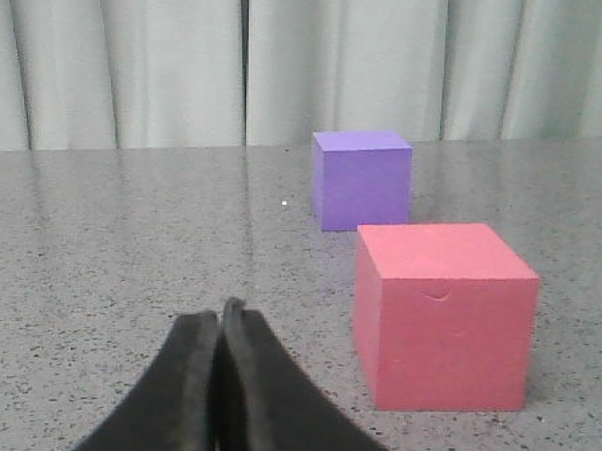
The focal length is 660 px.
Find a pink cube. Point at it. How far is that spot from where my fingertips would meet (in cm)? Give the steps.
Where the fingertips would meet: at (215, 393), depth ≈ 11.6 cm
Pink cube: at (447, 296), depth ≈ 25.7 cm
Forward = object depth - fingertip depth = 25.7 - 11.6 = 14.1 cm
Right of the fingertips ≈ 9.0 cm
Down from the fingertips ≈ 0.2 cm
Straight-line distance = √(forward² + right² + down²) = √(14.1² + 9.0² + 0.2²) = 16.7 cm
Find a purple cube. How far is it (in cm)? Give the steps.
Position in the image: (360, 169)
Edges: (313, 180), (410, 180)
Size in the image = 410 - 313 = 97 px
Actual size ≈ 6.5 cm
Distance from the camera = focal length × actual size / size in the image = 660 × 6.5 / 97 = 44.2 cm
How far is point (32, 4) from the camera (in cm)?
66.2
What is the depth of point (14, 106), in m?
0.688
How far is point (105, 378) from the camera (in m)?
0.306
